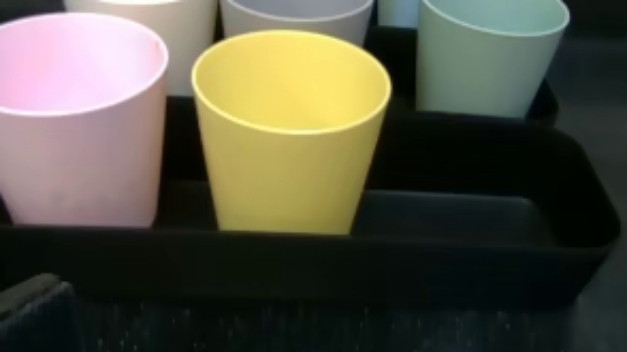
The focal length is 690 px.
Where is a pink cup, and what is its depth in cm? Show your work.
Location: (60, 75)
Endpoints: (53, 221), (60, 12)
Size in pixels = √((60 − 53)² + (221 − 12)²) = 209 px
Actual size ≈ 8.4 cm
Distance = focal length × actual size / size in pixels = 690 × 8.4 / 209 = 27.7 cm
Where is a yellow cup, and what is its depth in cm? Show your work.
Location: (293, 88)
Endpoints: (285, 231), (293, 33)
Size in pixels = √((293 − 285)² + (231 − 33)²) = 198 px
Actual size ≈ 8.1 cm
Distance = focal length × actual size / size in pixels = 690 × 8.1 / 198 = 28.2 cm
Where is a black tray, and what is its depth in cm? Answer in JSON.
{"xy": [487, 216], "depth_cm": 34.2}
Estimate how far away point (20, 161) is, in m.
0.238
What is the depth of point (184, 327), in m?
0.269
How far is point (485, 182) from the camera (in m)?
0.349
